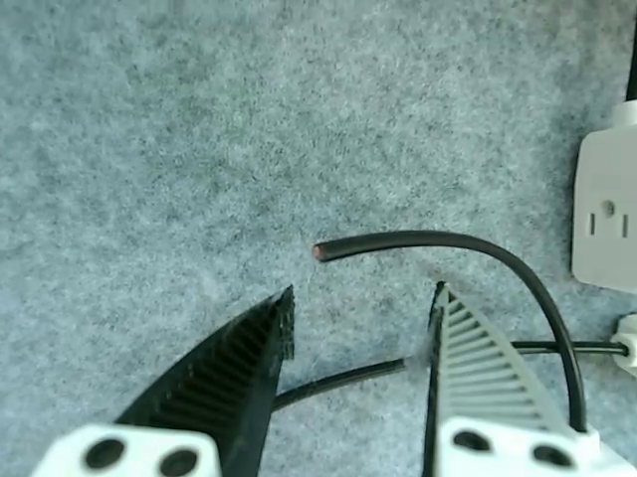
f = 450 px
Is the white rectangular outlet block at pixel (607, 224) out past 5 cm from the camera?
Answer:
Yep
Distance of the point at (372, 441) from camera < 6 cm?
Answer:
Nope
What's the distance from my viewpoint to the point at (335, 282)?
Answer:
Approximately 14.1 cm
